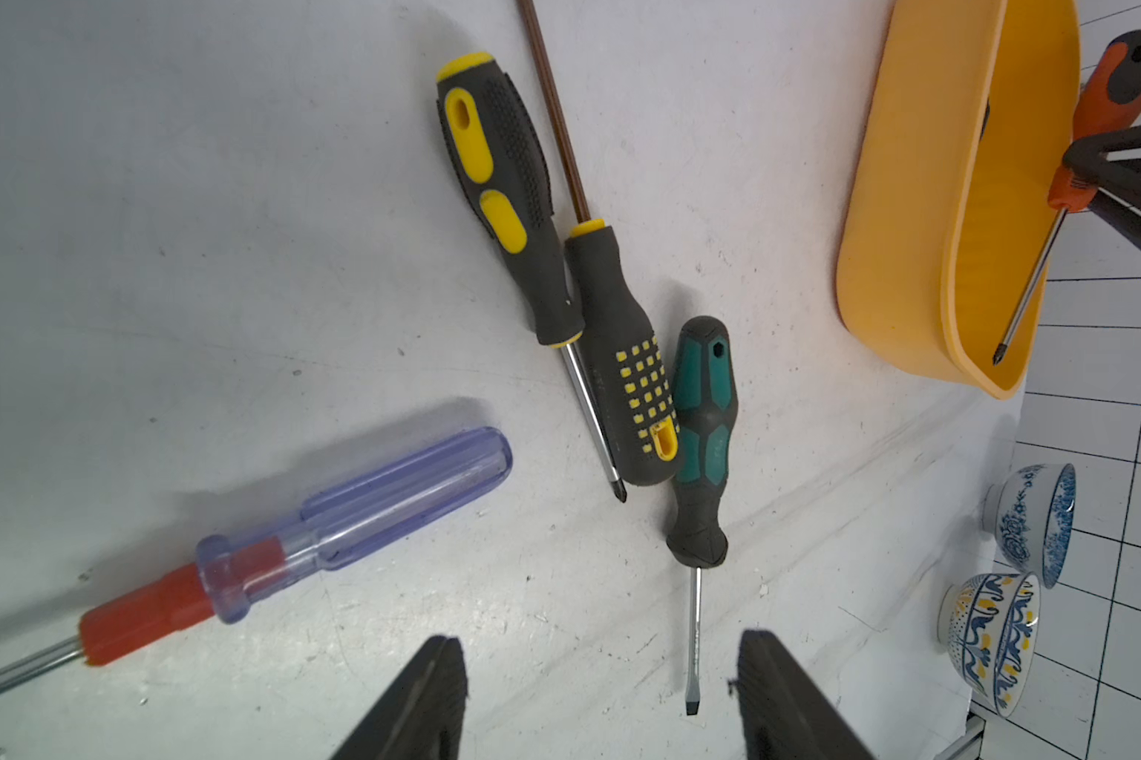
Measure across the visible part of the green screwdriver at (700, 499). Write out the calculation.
Actual size ≈ 18.6 cm
Opposite edges: (691, 715), (709, 316)
Apparent size = √((709 - 691)² + (715 - 316)²) = 399 px
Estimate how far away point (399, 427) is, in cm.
15.4
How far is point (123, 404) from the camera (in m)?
0.115
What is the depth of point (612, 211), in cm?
19.5
